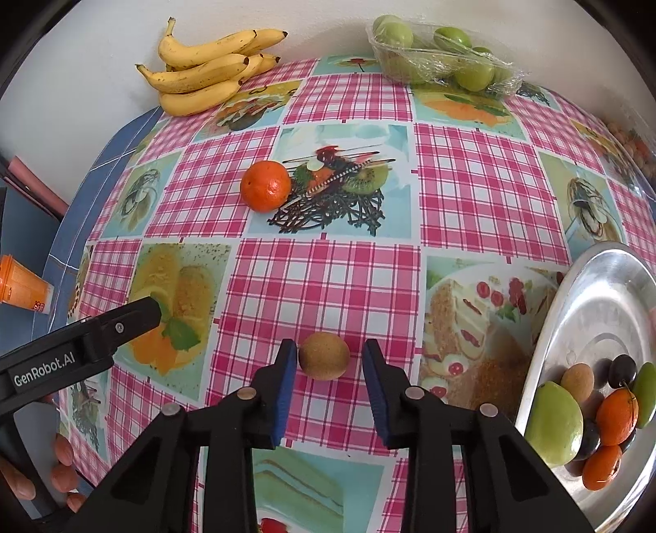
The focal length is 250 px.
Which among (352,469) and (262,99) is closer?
(352,469)

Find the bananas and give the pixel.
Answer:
(209, 71)

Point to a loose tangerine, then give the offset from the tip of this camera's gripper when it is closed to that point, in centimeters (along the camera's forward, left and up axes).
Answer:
(266,185), offset (2.4, 4.1, 10.0)

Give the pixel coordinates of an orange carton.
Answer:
(21, 288)

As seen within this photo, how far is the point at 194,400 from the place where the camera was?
14.1 centimetres

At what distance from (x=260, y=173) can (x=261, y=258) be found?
0.058m

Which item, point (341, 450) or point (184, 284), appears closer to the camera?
point (341, 450)

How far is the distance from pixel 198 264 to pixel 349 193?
0.125 meters

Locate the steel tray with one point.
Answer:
[595, 294]

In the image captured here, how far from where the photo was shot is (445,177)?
15.9 cm

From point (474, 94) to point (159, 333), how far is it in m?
0.393

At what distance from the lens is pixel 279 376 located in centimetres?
9.0

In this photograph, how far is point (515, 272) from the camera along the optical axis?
129 mm

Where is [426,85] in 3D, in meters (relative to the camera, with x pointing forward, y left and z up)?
(0.203, -0.112, 0.222)

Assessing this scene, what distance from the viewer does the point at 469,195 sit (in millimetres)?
152

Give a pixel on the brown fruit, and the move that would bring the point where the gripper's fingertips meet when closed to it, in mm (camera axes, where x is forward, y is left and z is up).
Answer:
(324, 356), offset (-11, 2, 0)

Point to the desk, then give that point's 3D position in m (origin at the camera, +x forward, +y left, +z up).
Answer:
[340,288], at (0.149, -0.008, -0.004)

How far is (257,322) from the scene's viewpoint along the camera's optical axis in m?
0.152

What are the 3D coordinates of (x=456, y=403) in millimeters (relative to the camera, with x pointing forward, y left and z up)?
(114, -72, -67)

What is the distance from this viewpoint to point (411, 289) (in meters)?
0.140

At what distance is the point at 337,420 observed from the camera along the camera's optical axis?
124 mm

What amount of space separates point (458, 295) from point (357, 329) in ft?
0.207
